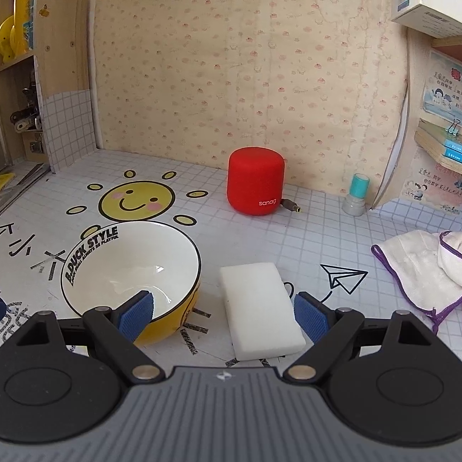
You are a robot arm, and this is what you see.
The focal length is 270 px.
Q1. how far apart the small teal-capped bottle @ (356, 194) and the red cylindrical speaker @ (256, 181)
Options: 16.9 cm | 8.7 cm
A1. 16.9 cm

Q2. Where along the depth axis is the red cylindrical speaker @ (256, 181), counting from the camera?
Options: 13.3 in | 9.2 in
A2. 13.3 in

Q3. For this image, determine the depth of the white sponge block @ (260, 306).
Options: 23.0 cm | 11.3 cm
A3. 23.0 cm

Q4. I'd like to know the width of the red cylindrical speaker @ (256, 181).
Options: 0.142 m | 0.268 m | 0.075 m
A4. 0.075 m

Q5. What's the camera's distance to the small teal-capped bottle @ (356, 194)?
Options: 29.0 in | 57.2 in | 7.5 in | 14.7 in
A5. 14.7 in

